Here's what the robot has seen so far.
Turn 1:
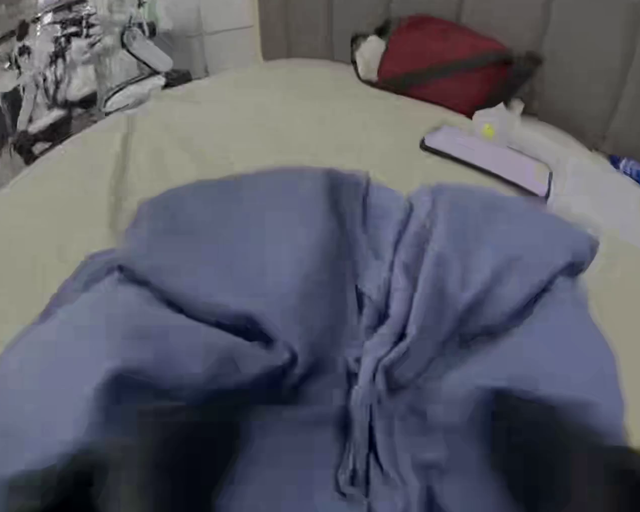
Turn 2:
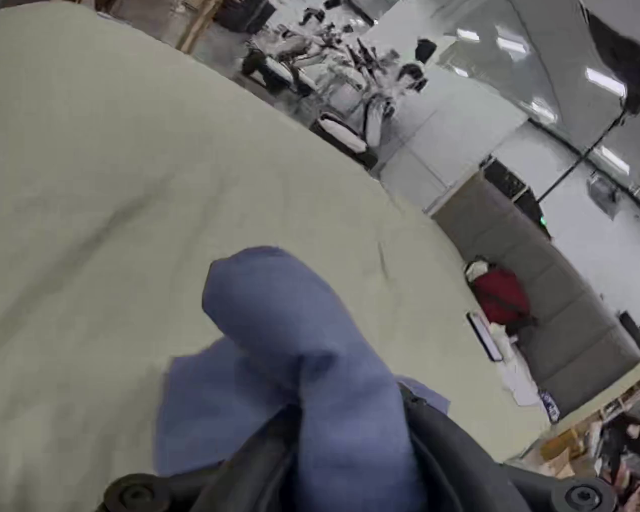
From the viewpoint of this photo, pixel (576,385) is 0.571 metres away.
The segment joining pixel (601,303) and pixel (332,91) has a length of 4.478 metres.
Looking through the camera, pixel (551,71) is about 4.631 metres away.
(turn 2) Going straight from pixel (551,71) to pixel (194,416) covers 8.921 metres.
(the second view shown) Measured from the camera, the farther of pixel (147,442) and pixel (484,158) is pixel (484,158).
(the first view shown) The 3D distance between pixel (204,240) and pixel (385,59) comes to 0.490 metres.
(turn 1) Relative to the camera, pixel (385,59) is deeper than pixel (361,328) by 0.291 metres.
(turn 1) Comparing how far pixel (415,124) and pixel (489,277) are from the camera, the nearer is pixel (489,277).
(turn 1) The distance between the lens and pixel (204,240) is 0.166 metres.
